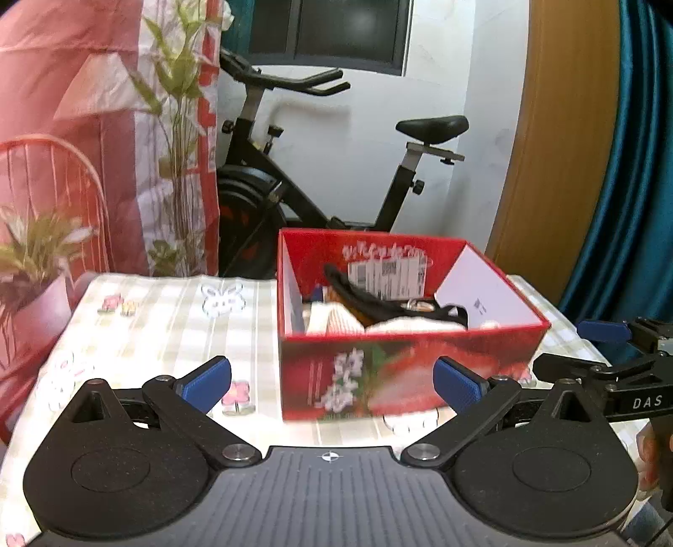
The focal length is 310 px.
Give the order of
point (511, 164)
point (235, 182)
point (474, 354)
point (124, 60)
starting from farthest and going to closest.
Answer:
point (235, 182) > point (511, 164) > point (124, 60) > point (474, 354)

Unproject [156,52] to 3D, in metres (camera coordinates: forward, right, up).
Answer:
(0.481, -0.394, 0.526)

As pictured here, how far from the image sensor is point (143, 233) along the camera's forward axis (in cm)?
65.2

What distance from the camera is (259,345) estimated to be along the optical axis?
1.381 feet

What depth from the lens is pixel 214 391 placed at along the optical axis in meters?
0.112

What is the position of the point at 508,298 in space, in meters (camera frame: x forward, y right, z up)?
(0.378, 0.241, -0.018)

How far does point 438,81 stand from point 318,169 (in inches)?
25.99

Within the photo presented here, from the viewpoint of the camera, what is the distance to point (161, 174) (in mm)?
668

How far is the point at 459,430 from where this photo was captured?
6.6 cm

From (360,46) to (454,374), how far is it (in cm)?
148.8

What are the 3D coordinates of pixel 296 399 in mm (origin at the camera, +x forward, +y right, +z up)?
(298, -34, -114)

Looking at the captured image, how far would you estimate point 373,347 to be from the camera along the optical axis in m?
0.271

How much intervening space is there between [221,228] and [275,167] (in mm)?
318

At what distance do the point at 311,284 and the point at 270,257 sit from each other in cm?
76.0

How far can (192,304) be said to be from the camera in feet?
1.559

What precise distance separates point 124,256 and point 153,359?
0.363 m

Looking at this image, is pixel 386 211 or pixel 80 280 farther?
pixel 386 211

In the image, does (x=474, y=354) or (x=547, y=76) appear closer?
(x=474, y=354)

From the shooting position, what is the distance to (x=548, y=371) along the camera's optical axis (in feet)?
0.548

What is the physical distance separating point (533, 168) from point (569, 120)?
18.3cm

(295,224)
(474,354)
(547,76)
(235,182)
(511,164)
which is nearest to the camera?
(474,354)

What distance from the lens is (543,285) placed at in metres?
0.792

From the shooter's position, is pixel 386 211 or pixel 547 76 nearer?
pixel 547 76
